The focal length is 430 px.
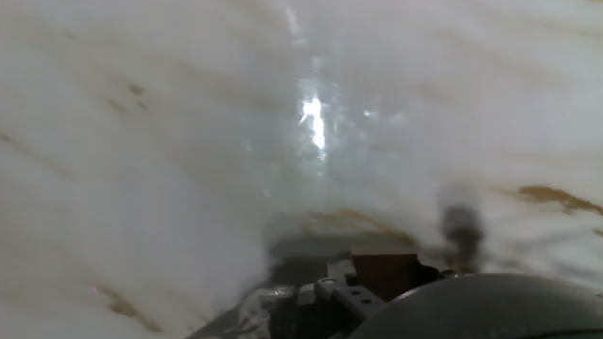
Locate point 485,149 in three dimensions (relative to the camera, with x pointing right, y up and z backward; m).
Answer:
(0.123, 0.013, -0.287)

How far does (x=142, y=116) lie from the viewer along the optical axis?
0.287 meters

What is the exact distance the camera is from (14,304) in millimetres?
286

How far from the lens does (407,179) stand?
28.6 centimetres

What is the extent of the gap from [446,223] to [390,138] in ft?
0.222

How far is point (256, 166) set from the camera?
11.29 inches

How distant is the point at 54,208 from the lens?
0.287m

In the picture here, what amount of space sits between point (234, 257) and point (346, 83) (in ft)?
0.449

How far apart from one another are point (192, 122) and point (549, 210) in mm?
244

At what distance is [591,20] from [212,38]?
254mm

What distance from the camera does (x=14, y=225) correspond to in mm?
287

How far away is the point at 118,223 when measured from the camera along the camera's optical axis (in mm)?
287

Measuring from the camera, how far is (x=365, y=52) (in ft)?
0.945

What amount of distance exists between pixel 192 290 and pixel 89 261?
70 mm

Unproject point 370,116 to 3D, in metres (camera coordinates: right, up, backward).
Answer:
(0.046, 0.036, -0.287)

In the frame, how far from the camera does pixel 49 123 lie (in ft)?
0.943

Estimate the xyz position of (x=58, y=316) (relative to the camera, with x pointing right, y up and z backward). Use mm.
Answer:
(-159, -96, -286)

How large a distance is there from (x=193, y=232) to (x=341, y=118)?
0.123 m
